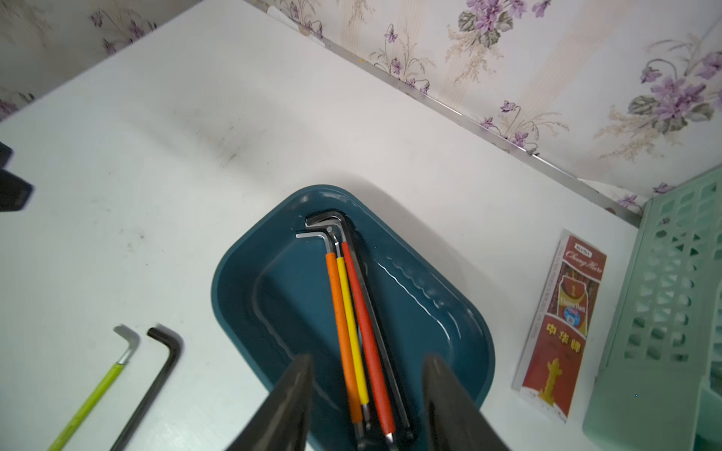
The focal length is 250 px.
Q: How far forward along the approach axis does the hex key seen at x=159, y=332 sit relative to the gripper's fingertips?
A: ~12.3 cm
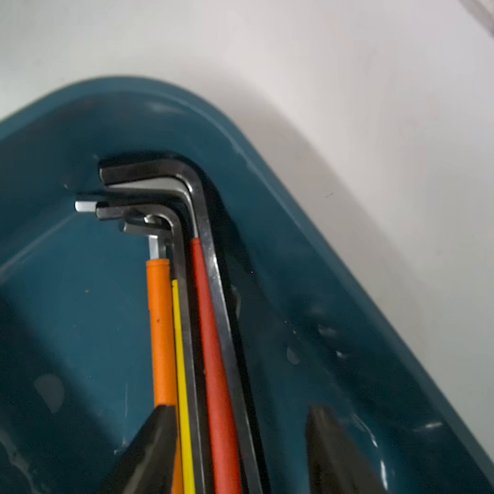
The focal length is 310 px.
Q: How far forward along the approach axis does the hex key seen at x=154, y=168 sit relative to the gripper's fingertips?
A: ~8.2 cm
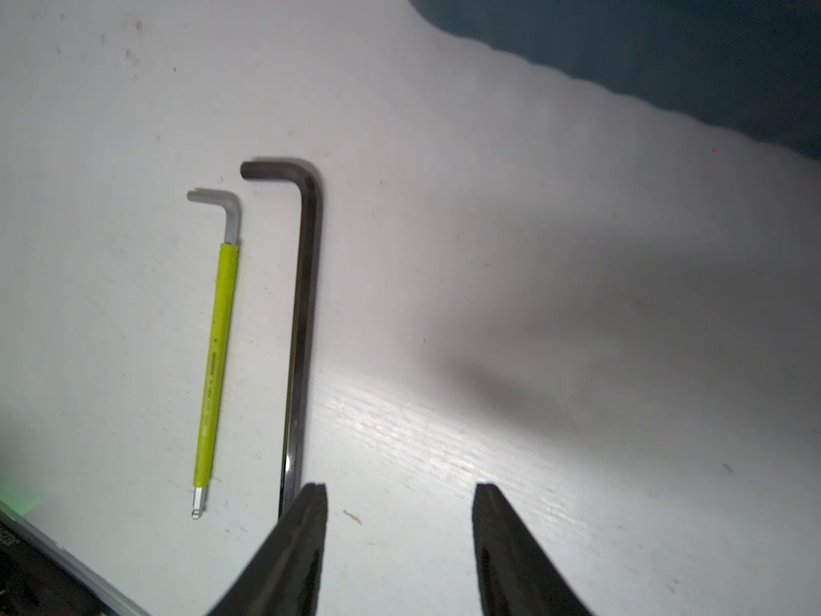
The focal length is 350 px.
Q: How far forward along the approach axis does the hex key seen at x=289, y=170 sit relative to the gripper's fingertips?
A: ~11.4 cm
